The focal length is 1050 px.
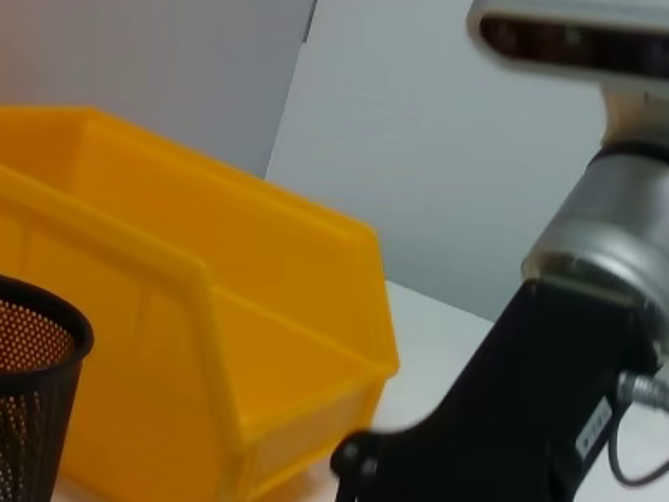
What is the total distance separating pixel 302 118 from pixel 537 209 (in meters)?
0.212

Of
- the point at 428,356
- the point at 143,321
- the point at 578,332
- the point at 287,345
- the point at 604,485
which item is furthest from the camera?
the point at 428,356

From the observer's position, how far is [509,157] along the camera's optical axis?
870 millimetres

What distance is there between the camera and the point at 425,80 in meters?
0.867

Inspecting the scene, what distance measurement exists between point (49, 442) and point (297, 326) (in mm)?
205

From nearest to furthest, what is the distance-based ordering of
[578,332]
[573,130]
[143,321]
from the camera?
[578,332], [143,321], [573,130]

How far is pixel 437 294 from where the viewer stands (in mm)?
901

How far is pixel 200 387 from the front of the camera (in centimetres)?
40.3

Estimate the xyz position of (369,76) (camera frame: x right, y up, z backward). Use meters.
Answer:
(0.029, 0.144, -0.874)

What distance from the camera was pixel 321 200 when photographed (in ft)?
2.958

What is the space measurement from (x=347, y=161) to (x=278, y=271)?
14.79 inches

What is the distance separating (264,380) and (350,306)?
6.1 cm

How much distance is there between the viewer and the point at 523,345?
0.305 metres

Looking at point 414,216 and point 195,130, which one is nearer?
point 195,130

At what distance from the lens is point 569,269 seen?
0.316m

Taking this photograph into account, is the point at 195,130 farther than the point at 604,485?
Yes

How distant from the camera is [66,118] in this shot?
561mm

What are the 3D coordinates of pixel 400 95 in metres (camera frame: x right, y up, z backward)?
(0.055, 0.129, -0.872)

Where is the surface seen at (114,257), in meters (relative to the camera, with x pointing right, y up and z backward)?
(-0.085, -0.003, -0.414)

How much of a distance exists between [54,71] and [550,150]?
429 millimetres

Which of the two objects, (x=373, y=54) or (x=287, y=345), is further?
(x=373, y=54)

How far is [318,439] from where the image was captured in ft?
1.522

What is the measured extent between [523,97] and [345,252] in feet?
1.306
